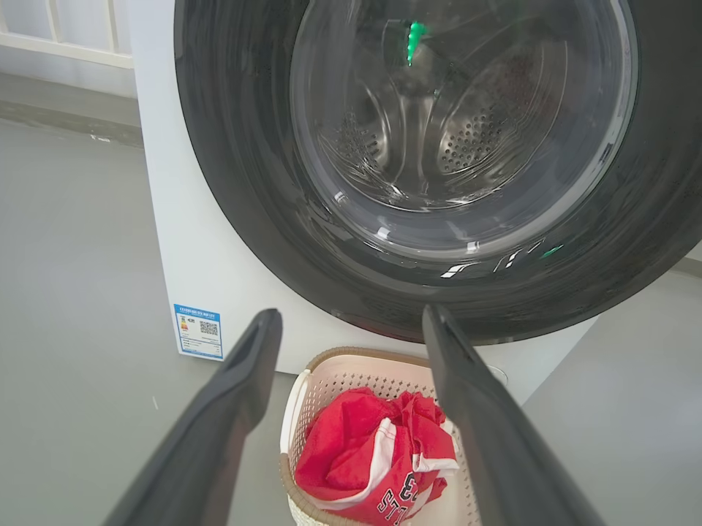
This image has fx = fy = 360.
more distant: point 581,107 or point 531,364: point 531,364
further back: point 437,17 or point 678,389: point 678,389
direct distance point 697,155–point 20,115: 1585 mm
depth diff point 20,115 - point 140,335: 478 mm
